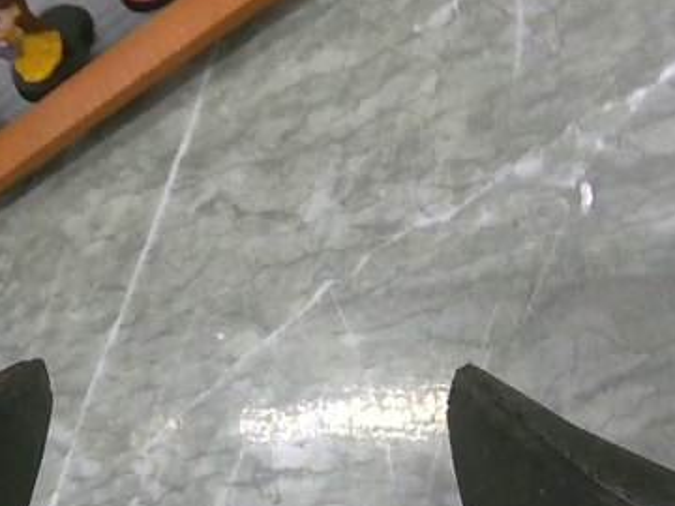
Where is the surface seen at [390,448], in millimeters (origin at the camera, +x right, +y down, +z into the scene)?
(16, 60, 225)

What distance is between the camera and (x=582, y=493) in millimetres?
86

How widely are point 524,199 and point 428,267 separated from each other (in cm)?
3.5

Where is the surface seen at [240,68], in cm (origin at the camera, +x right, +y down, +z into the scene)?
(-3.9, -7.3, 29.4)

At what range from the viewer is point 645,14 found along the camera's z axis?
232 mm

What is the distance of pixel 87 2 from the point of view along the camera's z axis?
331 mm

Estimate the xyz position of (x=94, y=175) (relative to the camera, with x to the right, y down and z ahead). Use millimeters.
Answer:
(-105, -34, 313)

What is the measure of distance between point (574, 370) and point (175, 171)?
169mm

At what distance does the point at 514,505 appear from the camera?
0.356ft

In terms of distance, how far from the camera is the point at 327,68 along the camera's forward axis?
0.276 meters

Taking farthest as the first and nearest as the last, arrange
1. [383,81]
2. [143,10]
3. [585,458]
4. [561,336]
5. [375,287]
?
1. [143,10]
2. [383,81]
3. [375,287]
4. [561,336]
5. [585,458]

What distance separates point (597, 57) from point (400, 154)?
0.217 feet

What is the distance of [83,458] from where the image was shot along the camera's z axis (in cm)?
27.3

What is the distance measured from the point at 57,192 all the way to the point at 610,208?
0.227 m

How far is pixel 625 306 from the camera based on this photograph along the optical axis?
21.0cm

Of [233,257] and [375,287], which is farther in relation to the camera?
[233,257]

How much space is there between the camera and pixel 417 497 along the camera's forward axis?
21.7 cm

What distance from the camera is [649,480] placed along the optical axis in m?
0.089

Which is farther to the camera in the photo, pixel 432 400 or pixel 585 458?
pixel 432 400

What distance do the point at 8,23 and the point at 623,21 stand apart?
0.219 metres

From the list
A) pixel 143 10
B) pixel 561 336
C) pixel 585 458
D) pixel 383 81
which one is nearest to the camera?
pixel 585 458

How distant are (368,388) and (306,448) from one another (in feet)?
0.093
